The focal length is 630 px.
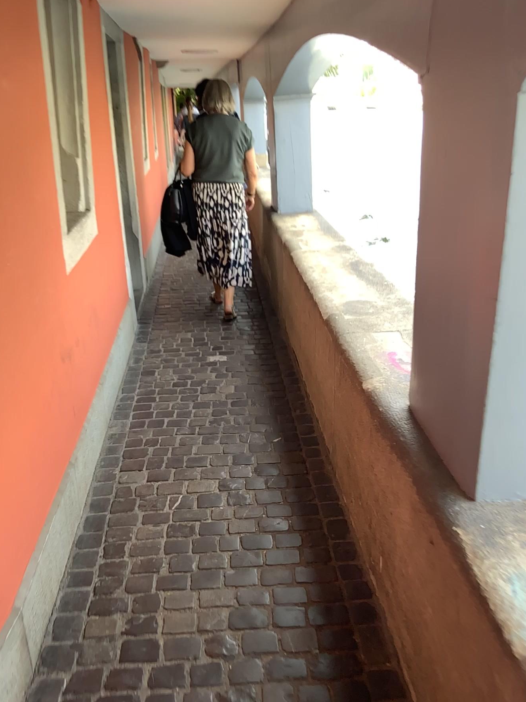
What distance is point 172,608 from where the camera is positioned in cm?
189

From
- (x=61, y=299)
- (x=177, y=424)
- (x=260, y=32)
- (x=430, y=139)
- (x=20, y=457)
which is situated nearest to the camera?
(x=430, y=139)

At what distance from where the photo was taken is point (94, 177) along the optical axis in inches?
124

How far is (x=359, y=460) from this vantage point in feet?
6.79

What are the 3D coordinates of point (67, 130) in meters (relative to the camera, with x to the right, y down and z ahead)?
(-0.82, -0.93, 2.65)

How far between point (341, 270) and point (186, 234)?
66.5 inches

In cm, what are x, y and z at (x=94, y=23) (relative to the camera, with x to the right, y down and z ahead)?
(-86, -167, 322)

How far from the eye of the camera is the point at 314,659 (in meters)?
1.71

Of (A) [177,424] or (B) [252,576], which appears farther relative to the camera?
(A) [177,424]

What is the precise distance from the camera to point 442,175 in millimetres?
1392

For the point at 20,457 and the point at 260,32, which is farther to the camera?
the point at 260,32

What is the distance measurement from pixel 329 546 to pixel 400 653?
0.55 m

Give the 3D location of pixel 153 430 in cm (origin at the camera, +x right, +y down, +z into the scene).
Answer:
(-52, 38, 301)

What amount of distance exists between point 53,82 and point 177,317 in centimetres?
243

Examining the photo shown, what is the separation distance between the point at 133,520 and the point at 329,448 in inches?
33.5

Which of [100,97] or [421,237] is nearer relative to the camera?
[421,237]

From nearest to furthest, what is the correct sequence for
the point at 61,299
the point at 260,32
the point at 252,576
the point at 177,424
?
the point at 252,576 → the point at 61,299 → the point at 177,424 → the point at 260,32

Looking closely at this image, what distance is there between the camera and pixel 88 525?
7.56 feet

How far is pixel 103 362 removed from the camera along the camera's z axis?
3011 millimetres

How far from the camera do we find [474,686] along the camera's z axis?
3.77 feet

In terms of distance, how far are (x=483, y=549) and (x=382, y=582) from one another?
63cm

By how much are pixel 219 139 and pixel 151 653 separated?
3.47m

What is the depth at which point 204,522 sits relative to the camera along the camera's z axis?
7.53 ft
